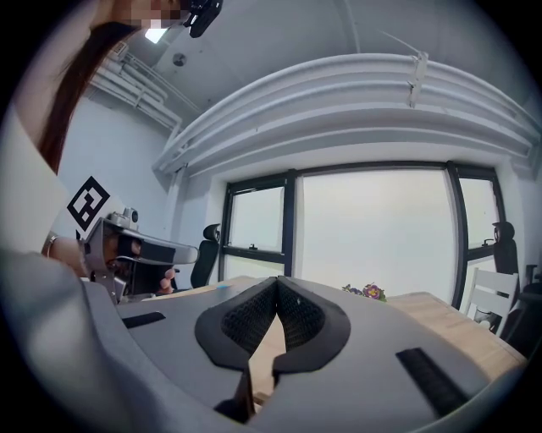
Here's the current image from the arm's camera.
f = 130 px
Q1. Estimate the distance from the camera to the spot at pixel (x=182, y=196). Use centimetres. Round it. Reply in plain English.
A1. Roughly 168 centimeters.

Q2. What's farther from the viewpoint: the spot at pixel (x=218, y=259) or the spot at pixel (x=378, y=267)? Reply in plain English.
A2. The spot at pixel (x=218, y=259) is further away.

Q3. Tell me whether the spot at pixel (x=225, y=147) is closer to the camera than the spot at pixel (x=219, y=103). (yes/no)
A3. no

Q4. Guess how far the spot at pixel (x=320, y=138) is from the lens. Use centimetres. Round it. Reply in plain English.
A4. 93 centimeters or so.

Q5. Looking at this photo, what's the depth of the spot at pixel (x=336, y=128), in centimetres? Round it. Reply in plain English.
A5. The camera is 88 centimeters from the spot at pixel (x=336, y=128).

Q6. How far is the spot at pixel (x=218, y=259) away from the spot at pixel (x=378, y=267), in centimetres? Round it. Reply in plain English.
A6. 171 centimeters

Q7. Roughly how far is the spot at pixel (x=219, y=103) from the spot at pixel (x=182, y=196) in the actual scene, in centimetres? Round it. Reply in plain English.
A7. Close to 147 centimeters.

